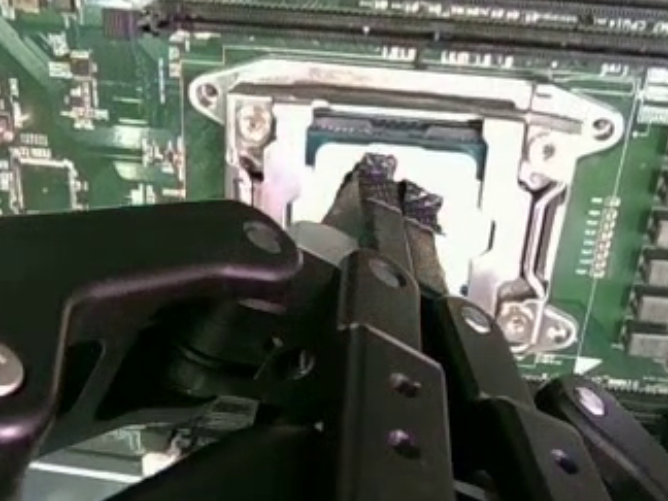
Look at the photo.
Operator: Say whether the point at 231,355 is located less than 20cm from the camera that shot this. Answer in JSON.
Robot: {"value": true}
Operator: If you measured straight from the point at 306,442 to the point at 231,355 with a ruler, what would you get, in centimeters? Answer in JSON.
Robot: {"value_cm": 2.4}
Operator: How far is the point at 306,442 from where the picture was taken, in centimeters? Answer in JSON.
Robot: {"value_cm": 8.7}
